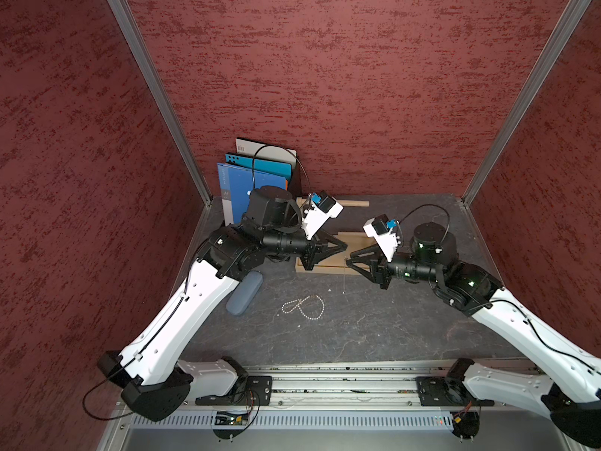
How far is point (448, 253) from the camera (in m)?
0.479
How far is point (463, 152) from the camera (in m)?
1.083
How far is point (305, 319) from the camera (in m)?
0.884
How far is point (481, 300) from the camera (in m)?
0.458
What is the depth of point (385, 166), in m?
1.131
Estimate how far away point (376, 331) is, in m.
0.864
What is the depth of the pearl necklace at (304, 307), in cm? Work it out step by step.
Opposite edges: (282, 307), (325, 307)
Actual size: about 14.5 cm
Apparent size = 325 - 282 = 43 px
Focal length: about 270 px
Depth = focal length * actual size / apparent size = 270 * 14.5 / 43 = 91.0 cm
